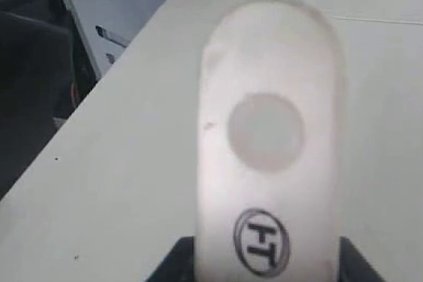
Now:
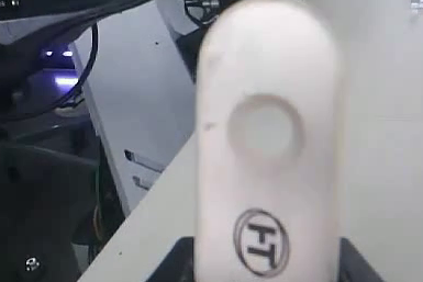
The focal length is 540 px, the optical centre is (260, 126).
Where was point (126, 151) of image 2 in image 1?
[98, 28]
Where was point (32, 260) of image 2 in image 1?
out of view
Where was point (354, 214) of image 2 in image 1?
hidden
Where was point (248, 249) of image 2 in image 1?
moved
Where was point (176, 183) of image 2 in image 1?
[119, 85]
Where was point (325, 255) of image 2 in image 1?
moved
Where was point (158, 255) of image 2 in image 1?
[93, 163]
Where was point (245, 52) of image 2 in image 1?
moved
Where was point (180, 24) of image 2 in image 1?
out of view
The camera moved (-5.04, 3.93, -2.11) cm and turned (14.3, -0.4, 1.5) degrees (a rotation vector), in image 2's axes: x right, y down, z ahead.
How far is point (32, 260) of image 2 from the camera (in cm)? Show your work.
Same point in image 1: out of view, so can't triangulate
Depth by eye ≈ 41.8 cm
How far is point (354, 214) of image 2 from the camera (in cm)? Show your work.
Same point in image 1: hidden, so can't triangulate
Depth by eye ≈ 48.6 cm
